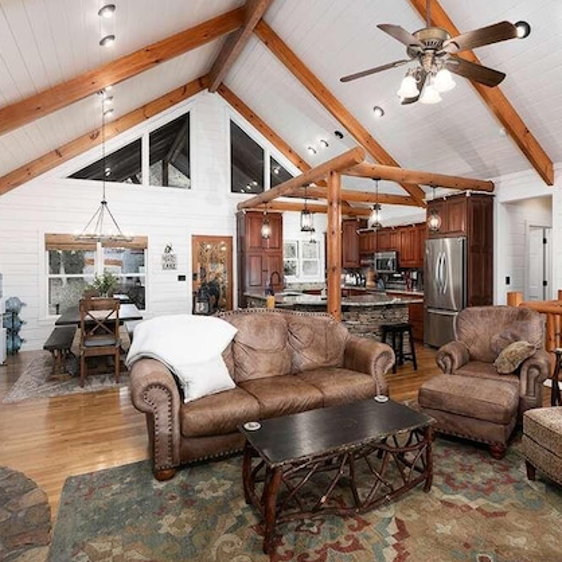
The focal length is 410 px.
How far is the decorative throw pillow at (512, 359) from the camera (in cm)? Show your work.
Opposite edges: (497, 373), (530, 342)
True size ≈ 37.0 cm
Size in pixels = √((530 − 497)² + (373 − 342)²) = 45 px
Depth = focal length × true size / size in pixels = 410 × 37.0 / 45 = 337.1 cm
